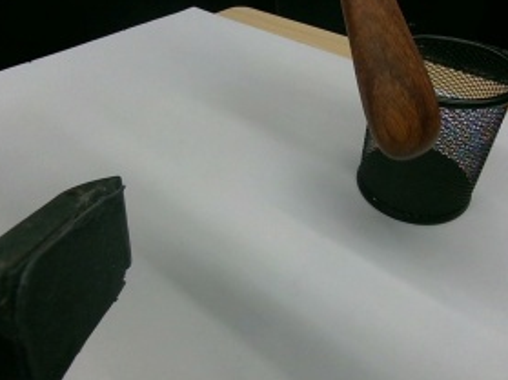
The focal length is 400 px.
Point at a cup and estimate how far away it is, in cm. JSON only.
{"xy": [417, 188], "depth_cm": 25.1}
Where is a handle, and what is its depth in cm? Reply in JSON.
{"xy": [399, 102], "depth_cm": 14.7}
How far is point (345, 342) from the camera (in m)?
0.206
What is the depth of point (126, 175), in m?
0.305
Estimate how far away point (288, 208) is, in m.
0.279
